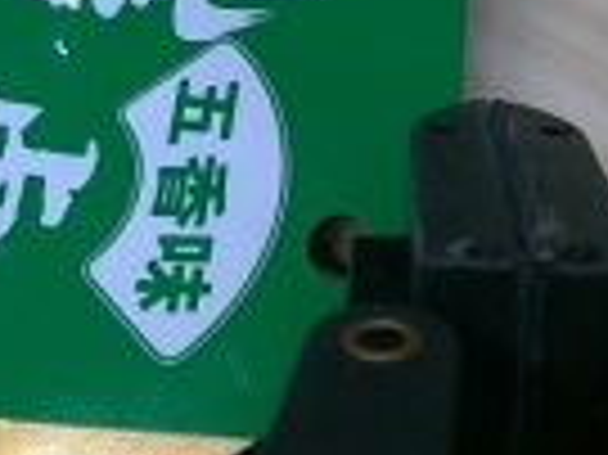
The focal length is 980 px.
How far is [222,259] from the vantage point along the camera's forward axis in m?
0.124

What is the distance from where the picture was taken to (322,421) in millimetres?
64

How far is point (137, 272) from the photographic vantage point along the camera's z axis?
0.125 metres

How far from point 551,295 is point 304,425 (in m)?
0.022

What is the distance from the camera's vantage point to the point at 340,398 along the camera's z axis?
67mm

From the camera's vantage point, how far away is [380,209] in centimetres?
11.5

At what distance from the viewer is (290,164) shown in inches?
5.00

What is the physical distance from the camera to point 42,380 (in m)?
0.122

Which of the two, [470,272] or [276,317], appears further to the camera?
[276,317]

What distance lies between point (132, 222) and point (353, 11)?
4.1 centimetres

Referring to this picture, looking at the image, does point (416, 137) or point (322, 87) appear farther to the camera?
point (322, 87)

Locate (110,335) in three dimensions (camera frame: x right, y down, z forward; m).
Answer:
(-0.023, 0.013, 0.123)

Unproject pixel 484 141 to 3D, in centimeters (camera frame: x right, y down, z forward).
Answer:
(1.7, -0.8, 9.2)

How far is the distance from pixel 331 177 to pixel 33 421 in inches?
1.79

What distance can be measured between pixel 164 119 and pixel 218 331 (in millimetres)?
29

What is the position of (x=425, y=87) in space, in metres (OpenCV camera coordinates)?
(0.016, -0.019, 0.129)

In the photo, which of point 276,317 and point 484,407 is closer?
point 484,407

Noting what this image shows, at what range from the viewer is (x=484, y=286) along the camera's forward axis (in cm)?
7.4

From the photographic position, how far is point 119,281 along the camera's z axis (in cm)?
12.5

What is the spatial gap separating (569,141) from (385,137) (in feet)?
0.129

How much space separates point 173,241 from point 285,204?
0.015 metres
